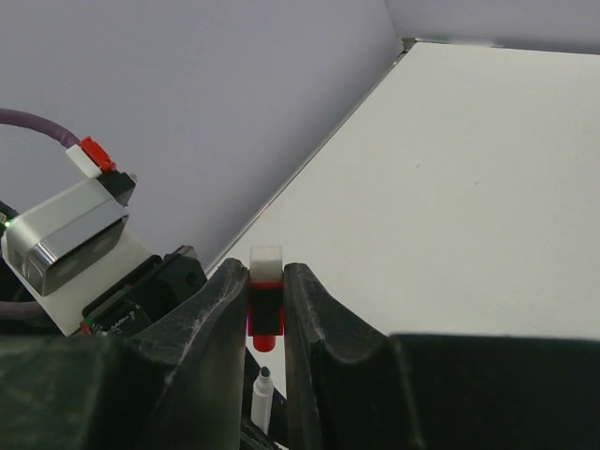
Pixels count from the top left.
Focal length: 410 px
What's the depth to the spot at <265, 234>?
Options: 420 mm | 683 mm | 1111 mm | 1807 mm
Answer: 683 mm
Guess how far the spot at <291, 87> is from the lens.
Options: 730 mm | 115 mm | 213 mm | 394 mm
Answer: 730 mm
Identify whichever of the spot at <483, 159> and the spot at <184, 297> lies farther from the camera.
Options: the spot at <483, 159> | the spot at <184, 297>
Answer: the spot at <483, 159>
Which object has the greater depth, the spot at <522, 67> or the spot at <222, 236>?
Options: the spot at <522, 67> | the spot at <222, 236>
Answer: the spot at <222, 236>
